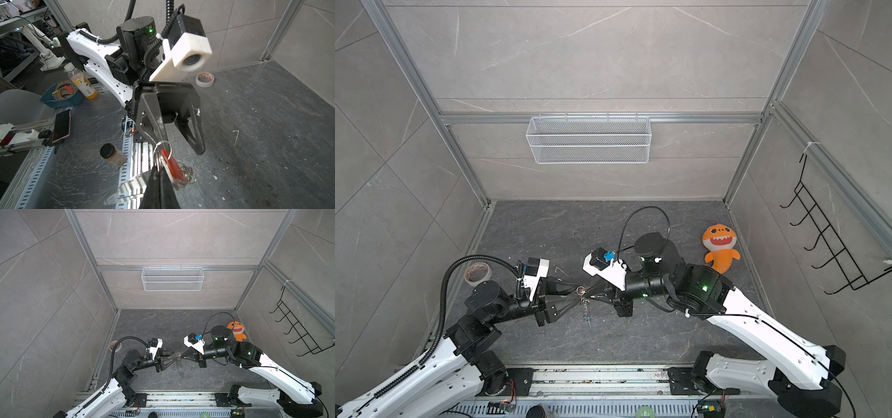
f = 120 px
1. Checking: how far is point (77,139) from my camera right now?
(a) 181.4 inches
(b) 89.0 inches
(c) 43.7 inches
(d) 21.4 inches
(d)
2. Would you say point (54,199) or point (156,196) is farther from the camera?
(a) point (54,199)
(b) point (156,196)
(a)
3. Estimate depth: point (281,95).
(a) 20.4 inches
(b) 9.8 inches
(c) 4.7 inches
(a)
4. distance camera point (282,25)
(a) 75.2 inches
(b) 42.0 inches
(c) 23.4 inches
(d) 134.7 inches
(c)
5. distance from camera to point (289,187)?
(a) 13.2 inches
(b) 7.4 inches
(a)
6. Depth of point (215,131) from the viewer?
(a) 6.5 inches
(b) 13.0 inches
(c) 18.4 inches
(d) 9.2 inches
(c)
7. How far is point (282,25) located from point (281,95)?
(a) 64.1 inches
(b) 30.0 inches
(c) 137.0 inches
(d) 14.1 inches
(d)
